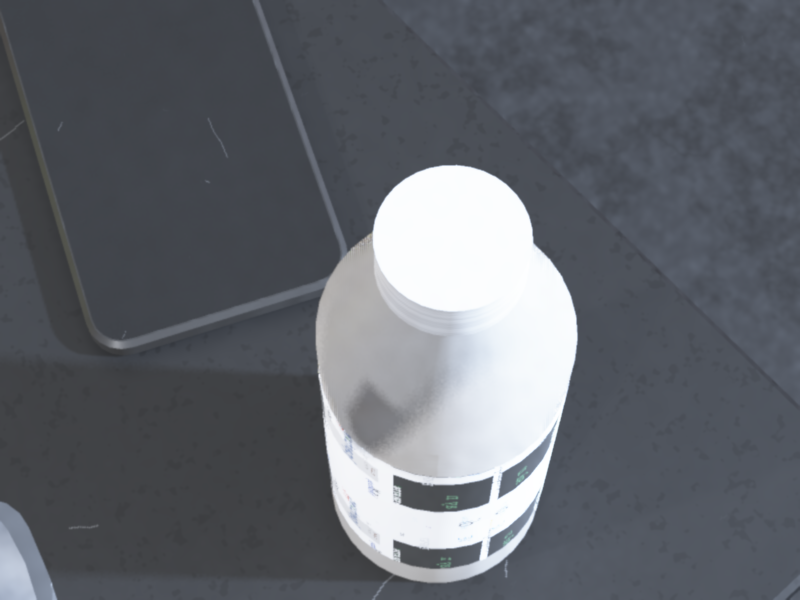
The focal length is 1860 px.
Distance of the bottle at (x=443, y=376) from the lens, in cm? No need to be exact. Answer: 37 cm
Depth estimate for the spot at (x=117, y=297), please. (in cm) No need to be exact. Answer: 51 cm
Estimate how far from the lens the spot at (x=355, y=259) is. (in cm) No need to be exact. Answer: 39 cm
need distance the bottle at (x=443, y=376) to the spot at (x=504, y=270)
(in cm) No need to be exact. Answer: 3 cm
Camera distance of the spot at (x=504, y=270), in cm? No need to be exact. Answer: 35 cm
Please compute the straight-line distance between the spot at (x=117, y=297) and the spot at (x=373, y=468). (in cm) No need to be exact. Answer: 13 cm
